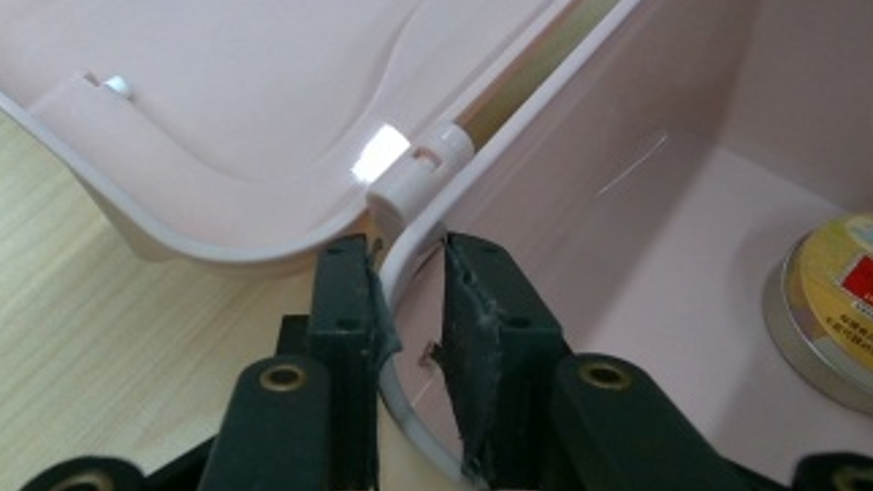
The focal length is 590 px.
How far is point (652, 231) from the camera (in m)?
0.246
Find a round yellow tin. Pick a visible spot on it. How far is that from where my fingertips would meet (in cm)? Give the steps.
Where the fingertips would meet: at (411, 280), depth ≈ 11.4 cm
Round yellow tin: at (863, 307), depth ≈ 20.3 cm
Forward = object depth − fingertip depth = 20.3 − 11.4 = 8.9 cm
Right of the fingertips ≈ 16.5 cm
Down from the fingertips ≈ 1.5 cm
Total distance = √(forward² + right² + down²) = √(8.9² + 16.5² + 1.5²) = 18.8 cm
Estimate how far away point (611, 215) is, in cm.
25.0
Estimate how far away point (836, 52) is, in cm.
21.7
